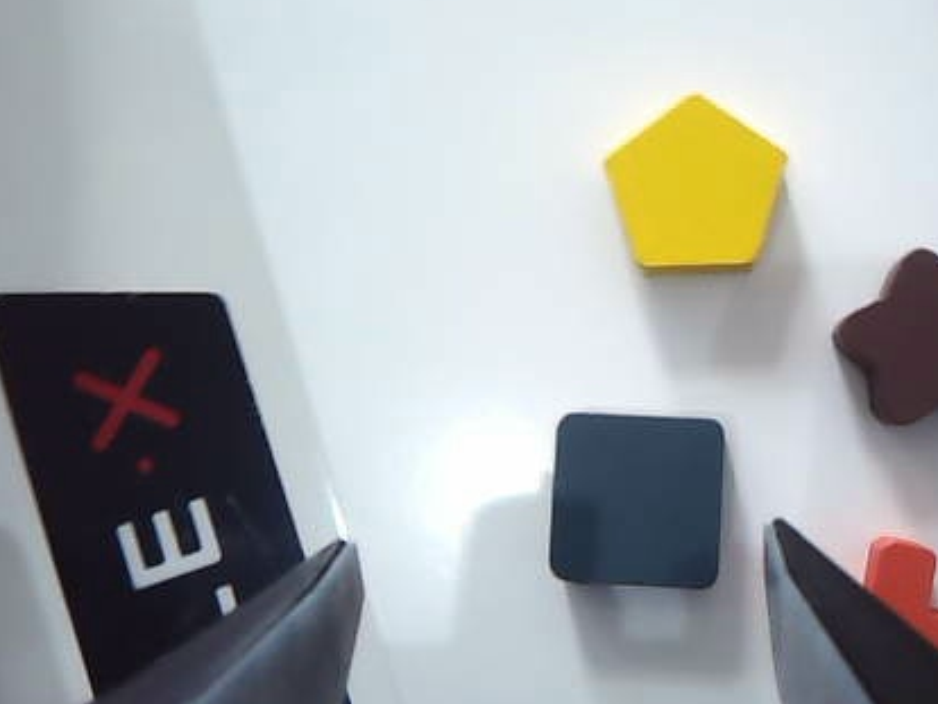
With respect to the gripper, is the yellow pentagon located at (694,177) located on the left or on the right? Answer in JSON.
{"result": "right"}
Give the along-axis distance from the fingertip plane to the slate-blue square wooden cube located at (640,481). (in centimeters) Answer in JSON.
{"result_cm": 5.6}
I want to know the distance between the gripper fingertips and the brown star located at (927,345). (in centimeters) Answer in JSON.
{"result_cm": 9.2}
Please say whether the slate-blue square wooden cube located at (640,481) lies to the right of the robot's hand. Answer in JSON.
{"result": true}
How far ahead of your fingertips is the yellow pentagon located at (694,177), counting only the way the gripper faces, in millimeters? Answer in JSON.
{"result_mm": 82}
